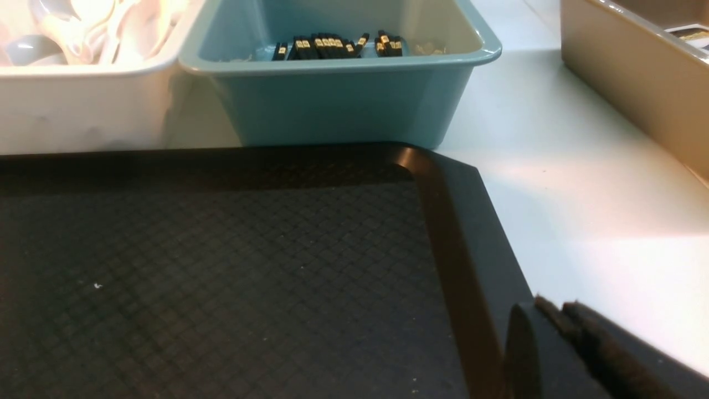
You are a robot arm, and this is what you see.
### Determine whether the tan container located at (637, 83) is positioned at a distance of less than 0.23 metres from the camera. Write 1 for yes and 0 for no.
0

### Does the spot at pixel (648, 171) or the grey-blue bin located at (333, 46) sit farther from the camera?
The grey-blue bin located at (333, 46), it's more distant.

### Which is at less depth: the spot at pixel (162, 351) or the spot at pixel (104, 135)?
The spot at pixel (162, 351) is closest.

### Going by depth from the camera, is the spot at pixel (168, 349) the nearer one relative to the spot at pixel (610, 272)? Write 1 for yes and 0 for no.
1

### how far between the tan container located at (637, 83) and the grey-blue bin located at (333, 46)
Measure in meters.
About 0.307 metres, straight-line.

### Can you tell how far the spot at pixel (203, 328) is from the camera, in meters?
0.272 metres, roughly.

